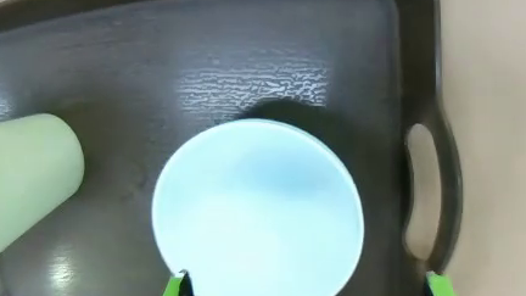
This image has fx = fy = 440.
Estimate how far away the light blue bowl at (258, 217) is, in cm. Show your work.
Real span ≈ 11.3 cm
Edges: (183, 143), (335, 295)
Span in pixels = √((335 − 183)² + (295 − 143)²) = 215 px
Depth = focal length × real span / span in pixels = 440 × 11.3 / 215 = 23.1 cm
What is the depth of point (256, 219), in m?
0.23
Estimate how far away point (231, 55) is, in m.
0.26
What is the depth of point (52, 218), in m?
0.31
